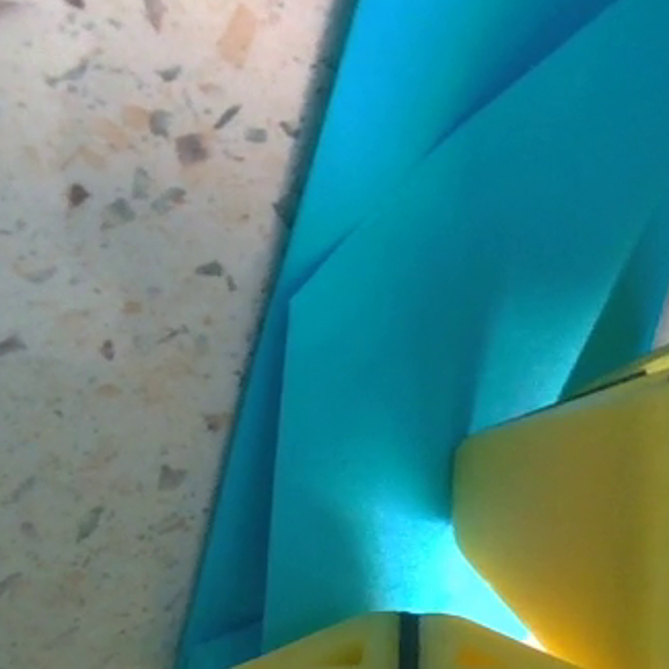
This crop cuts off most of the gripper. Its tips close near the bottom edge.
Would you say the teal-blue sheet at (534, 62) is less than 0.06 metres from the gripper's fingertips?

No.

